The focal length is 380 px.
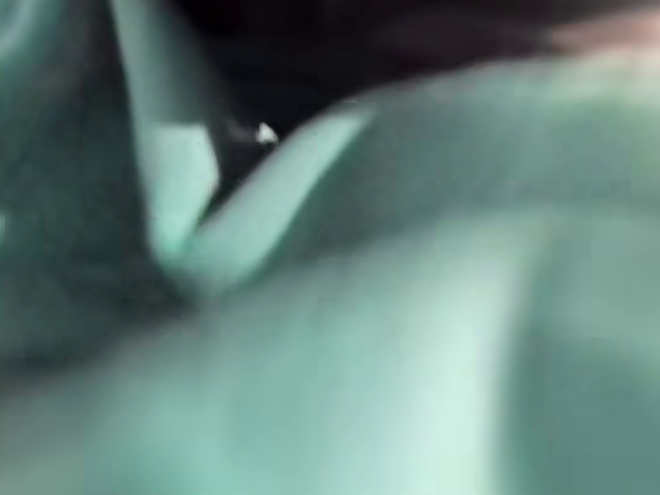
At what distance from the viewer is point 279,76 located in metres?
0.090

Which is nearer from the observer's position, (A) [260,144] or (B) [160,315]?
(B) [160,315]

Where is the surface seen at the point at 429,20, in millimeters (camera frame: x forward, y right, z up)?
(84, 21, 49)

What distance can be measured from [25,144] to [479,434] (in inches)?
4.39

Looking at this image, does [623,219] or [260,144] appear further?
[260,144]

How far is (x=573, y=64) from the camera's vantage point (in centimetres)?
7.3

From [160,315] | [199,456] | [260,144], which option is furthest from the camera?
[260,144]

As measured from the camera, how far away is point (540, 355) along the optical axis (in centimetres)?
4.8

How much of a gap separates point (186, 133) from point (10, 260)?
4.8cm

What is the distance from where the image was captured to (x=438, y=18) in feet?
0.275

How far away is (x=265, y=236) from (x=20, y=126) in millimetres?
74

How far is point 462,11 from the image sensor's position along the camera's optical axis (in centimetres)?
8.3

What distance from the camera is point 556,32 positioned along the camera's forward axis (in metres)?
0.087

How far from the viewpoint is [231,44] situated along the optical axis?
0.086 m

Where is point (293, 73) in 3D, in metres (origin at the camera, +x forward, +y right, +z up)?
(0.090, -0.009, 0.040)

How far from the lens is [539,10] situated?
82 millimetres

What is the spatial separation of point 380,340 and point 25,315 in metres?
0.069

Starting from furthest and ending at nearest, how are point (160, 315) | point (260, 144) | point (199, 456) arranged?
point (260, 144) > point (160, 315) > point (199, 456)

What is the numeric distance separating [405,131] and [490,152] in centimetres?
1.5

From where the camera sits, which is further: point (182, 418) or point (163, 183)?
point (163, 183)

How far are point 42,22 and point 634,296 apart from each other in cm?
12.8

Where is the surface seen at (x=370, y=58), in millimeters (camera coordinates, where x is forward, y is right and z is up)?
(90, 9, 43)

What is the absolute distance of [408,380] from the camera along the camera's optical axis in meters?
0.045
